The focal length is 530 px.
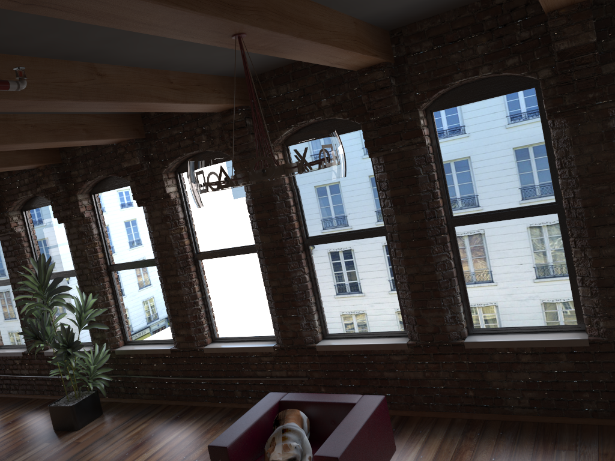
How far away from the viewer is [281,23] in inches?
112

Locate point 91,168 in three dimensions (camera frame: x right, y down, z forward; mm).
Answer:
(-2584, -443, 6368)

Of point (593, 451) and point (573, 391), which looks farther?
point (573, 391)

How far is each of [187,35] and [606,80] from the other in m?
2.94

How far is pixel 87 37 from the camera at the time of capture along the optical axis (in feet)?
10.0

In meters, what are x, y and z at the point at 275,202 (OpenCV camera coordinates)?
(-0.32, -0.03, 5.26)

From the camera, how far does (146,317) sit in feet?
21.7

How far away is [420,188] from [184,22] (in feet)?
9.04

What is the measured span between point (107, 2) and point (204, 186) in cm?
87

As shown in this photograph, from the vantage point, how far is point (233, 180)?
2356 mm

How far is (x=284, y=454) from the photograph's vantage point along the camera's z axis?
3567 mm

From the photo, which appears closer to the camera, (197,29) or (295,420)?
(197,29)

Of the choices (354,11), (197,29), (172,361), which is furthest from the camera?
(172,361)

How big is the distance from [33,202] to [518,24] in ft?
21.1

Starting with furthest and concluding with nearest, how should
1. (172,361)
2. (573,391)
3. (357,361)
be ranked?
1. (172,361)
2. (357,361)
3. (573,391)

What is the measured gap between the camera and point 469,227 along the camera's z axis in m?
4.56

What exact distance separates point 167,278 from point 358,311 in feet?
7.53

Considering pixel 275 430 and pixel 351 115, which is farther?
pixel 351 115

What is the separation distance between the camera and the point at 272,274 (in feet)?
17.7

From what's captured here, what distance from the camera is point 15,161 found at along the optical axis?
608 centimetres

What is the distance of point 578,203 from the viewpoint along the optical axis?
400 centimetres

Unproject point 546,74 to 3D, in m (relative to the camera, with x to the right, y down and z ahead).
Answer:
(1.76, -0.97, 3.91)

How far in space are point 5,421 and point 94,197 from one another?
10.5ft
